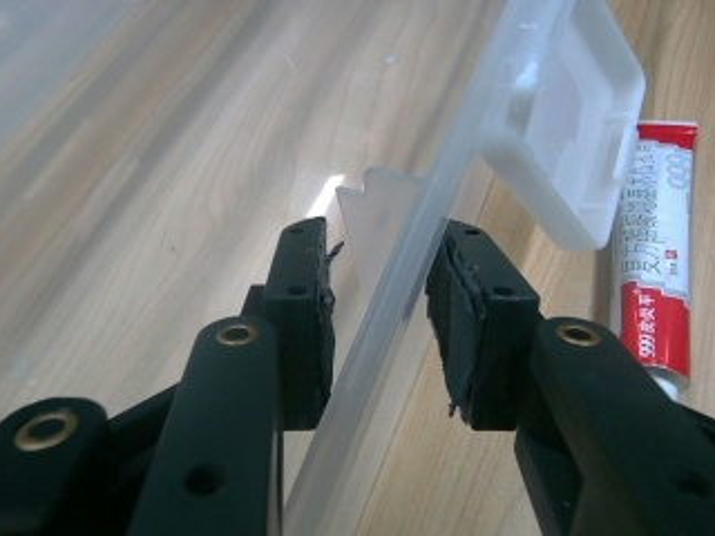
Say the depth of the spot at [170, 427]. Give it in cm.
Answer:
Approximately 5.7 cm
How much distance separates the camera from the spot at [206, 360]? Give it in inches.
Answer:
Approximately 2.7 in
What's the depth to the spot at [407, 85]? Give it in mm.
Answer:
Approximately 241 mm
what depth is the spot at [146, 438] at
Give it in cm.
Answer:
Approximately 6.7 cm
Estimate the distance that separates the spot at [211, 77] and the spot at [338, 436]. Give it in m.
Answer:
Approximately 0.234 m
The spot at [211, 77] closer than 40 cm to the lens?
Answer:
Yes
